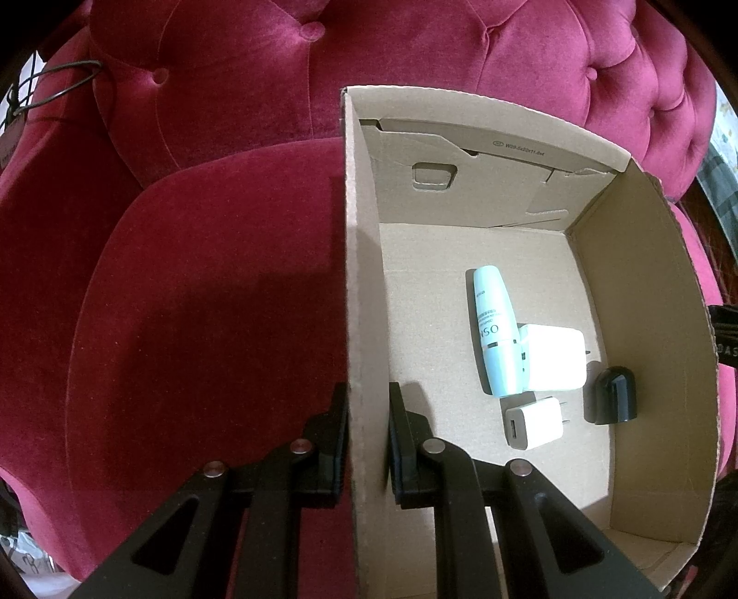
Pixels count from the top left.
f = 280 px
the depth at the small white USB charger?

13.8 cm

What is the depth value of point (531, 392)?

16.7 cm

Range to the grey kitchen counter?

no grey kitchen counter visible

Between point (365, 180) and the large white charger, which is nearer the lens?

point (365, 180)

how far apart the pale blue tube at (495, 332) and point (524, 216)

11.5 cm

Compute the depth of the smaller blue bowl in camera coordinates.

smaller blue bowl not found

